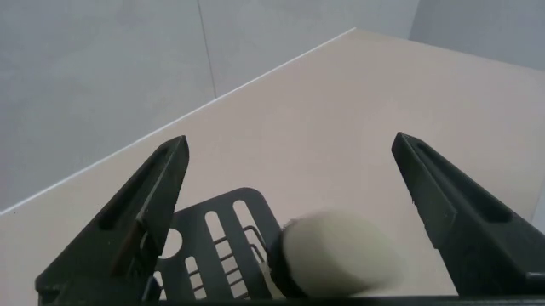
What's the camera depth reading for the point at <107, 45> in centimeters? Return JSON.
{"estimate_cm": 41.5}
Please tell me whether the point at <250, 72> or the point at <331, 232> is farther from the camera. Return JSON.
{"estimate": "point at <250, 72>"}
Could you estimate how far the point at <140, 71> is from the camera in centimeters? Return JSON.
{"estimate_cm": 47.0}
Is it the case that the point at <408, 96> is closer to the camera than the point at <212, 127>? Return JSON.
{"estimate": false}
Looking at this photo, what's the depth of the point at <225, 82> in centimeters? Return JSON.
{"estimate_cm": 62.4}
